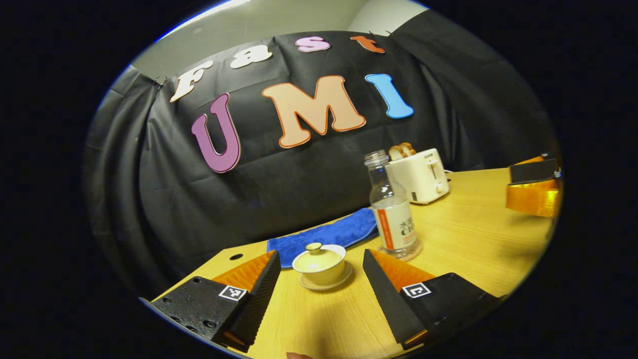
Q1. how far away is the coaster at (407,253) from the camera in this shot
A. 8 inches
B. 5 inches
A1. A

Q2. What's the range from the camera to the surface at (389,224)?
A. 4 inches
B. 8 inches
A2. B

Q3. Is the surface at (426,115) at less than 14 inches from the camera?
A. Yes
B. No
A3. B

